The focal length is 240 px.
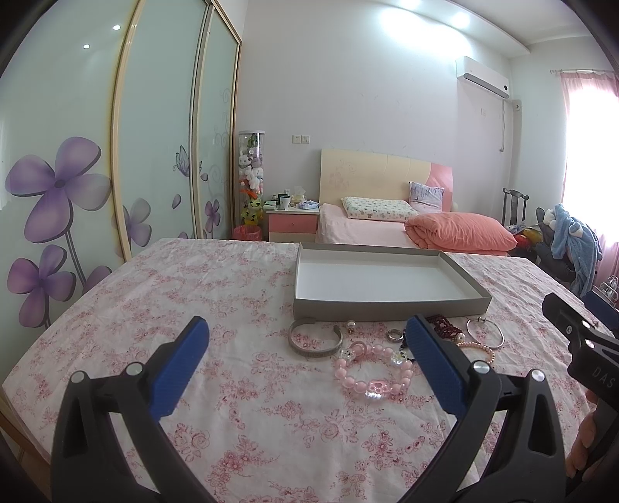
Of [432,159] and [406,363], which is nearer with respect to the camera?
[406,363]

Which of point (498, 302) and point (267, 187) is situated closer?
point (498, 302)

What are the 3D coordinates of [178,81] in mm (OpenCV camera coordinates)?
(-768, -1011, 977)

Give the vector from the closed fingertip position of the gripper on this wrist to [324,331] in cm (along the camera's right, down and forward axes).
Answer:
(2.0, 6.6, 16.1)

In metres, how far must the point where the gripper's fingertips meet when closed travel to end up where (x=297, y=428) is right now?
0.123

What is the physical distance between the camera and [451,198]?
88.43 inches

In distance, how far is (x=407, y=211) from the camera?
1.943 metres

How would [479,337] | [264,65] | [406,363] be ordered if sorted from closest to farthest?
[406,363]
[479,337]
[264,65]

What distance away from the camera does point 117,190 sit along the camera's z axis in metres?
0.666

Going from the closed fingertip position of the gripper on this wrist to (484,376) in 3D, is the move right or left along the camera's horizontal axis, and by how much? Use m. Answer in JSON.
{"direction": "right", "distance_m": 0.059}

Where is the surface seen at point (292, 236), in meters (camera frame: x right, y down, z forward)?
(-0.146, -0.140, 2.135)

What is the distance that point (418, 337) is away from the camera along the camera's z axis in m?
0.096

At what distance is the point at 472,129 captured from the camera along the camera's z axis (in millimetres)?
2040

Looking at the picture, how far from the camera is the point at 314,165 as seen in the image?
7.338 feet

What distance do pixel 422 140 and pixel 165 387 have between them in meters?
2.722

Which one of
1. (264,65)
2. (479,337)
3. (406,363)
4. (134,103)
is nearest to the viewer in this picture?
(406,363)

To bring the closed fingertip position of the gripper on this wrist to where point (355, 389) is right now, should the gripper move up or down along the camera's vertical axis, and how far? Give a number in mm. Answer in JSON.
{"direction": "down", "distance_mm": 100}

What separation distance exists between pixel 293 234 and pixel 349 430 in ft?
6.552

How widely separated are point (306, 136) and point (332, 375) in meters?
2.284

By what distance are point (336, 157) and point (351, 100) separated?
639 mm

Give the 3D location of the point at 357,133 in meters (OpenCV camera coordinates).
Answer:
(0.484, -1.180, 2.120)

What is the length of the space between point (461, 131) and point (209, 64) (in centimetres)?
263.3

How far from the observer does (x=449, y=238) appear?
3.880ft

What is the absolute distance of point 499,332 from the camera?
10.52 inches

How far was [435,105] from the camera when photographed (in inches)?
77.52

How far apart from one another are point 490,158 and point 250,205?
2922mm

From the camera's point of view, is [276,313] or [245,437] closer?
[245,437]
